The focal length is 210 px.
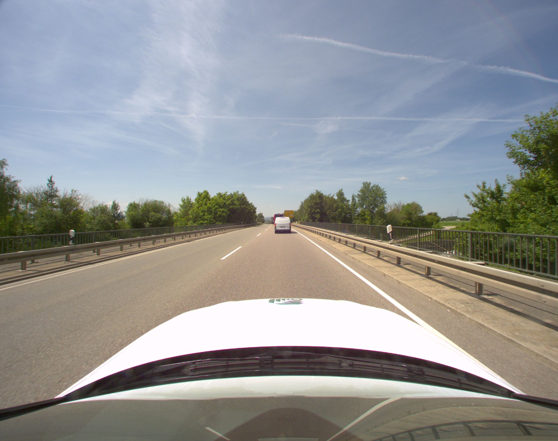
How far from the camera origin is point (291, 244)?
12857mm

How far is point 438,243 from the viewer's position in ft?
25.4

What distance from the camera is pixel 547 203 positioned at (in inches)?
280

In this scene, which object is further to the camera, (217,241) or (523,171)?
(217,241)

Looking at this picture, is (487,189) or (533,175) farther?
(487,189)

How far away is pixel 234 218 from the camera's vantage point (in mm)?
55294

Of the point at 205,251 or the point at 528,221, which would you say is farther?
the point at 205,251

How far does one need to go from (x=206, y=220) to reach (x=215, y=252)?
31267 millimetres

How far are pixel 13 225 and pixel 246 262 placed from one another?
44051 mm

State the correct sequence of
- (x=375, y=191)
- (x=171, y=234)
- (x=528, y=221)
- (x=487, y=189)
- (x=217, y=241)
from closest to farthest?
(x=528, y=221)
(x=487, y=189)
(x=171, y=234)
(x=217, y=241)
(x=375, y=191)

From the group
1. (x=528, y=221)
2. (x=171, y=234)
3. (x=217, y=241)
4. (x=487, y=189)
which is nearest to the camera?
(x=528, y=221)

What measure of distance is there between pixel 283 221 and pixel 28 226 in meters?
41.7

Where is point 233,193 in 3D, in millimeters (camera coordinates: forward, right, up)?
(59484, -14203, 7230)

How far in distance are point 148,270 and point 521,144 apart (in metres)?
13.0

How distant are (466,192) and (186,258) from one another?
41.9 ft

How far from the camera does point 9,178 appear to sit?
95.8ft

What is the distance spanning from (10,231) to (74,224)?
723cm

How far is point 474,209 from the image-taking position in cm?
941

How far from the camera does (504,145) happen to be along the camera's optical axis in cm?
728

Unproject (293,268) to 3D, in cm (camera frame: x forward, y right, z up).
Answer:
(638, 31, -149)

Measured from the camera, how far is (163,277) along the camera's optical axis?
19.2 feet

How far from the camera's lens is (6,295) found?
4747 mm

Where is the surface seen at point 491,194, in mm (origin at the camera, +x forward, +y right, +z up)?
(8492, 8498, 1013)
